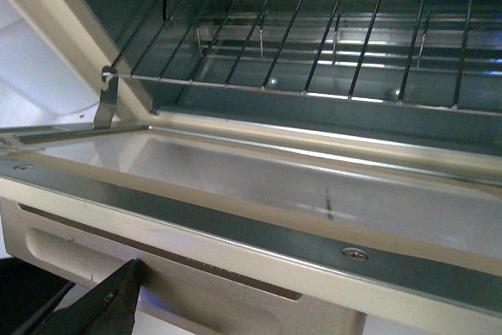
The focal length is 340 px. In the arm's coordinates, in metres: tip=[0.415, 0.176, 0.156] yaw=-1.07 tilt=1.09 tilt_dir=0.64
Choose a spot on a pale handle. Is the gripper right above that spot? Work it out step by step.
Pale handle: at (188, 292)
Spot straight below the gripper: (275, 270)
Gap right in the image ≈ -0.024 m
Gap up in the image ≈ -0.006 m
Image right, in the arm's axes = (cos(yaw), sin(yaw)) = (cos(-1.07), sin(-1.07)) = (0.480, -0.877)
Image up, in the arm's axes = (-sin(yaw), cos(yaw)) = (0.877, 0.480)
Move = gap right × image right + gap up × image up = -0.024 × (0.480, -0.877) + (-0.006) × (0.877, 0.480) = (-0.017, 0.018) m
New position = tip + move = (0.415, 0.176) + (-0.017, 0.018) = (0.398, 0.194) m
Length of the move = √((-0.017)² + 0.018²) = 0.025 m
Lined up (within 0.02 m)? 0.025 ≥ 0.02, so no
